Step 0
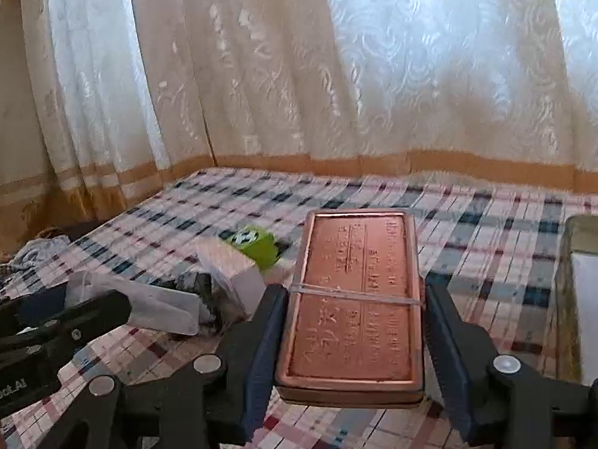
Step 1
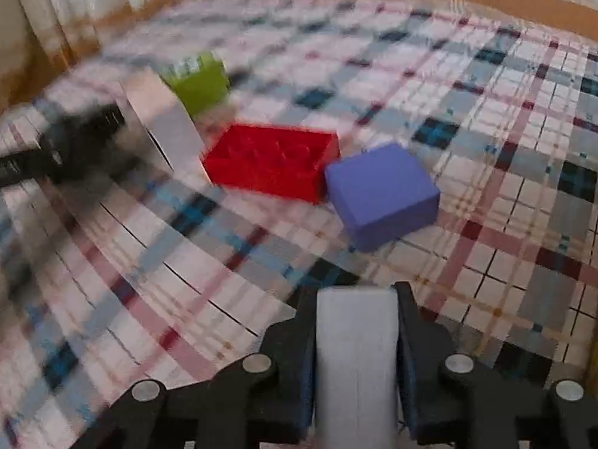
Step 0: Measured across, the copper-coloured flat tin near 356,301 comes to four centimetres.
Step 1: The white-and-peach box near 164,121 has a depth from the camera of eighteen centimetres.
